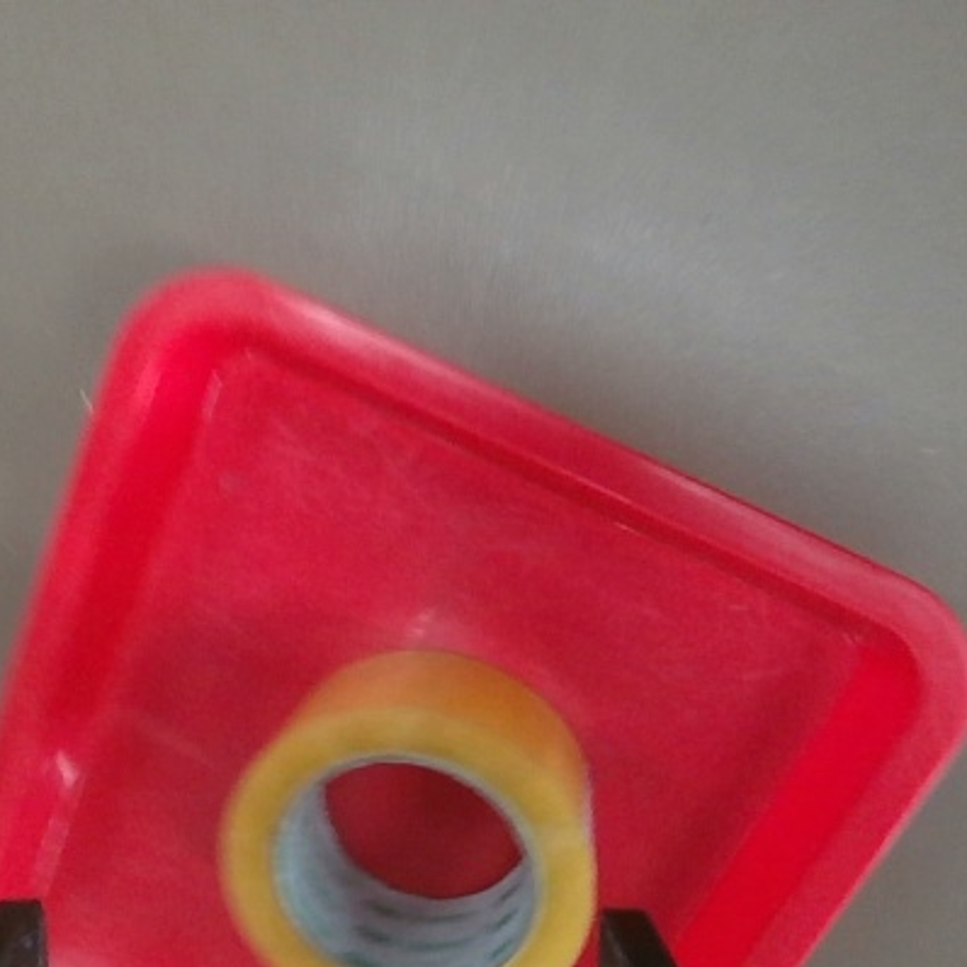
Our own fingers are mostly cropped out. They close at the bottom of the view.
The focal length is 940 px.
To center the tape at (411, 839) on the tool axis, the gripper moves 0.019 m to the right and 0.048 m down.
